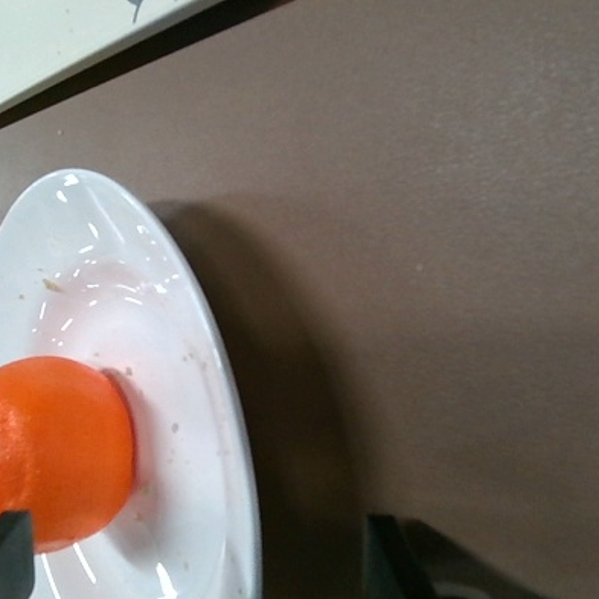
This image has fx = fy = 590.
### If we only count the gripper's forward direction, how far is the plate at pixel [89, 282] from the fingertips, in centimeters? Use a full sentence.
The plate at pixel [89, 282] lies ahead of the gripper tips, along the gripper axis, by 8.8 centimeters.

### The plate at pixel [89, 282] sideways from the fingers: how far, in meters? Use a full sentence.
The lateral move that lines the hand up with the plate at pixel [89, 282] is 0.052 meters to the left.

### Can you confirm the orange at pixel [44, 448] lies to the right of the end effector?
no

